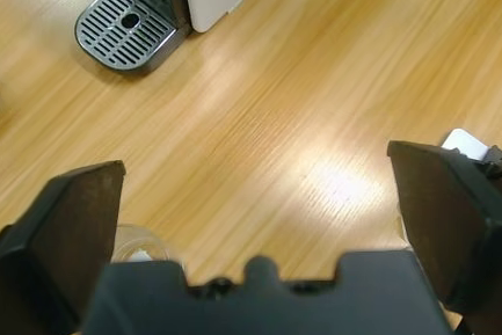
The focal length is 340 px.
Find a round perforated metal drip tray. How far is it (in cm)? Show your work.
Pixel: (121, 31)
Endpoints: (89, 6), (152, 56)
Size in pixels = √((152 - 89)² + (56 - 6)²) = 80 px
Physical size ≈ 8.2 cm
Distance = focal length × physical size / size in pixels = 340 × 8.2 / 80 = 34.8 cm
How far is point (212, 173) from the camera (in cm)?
34.8
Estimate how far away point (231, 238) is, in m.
0.336
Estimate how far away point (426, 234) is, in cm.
9.7
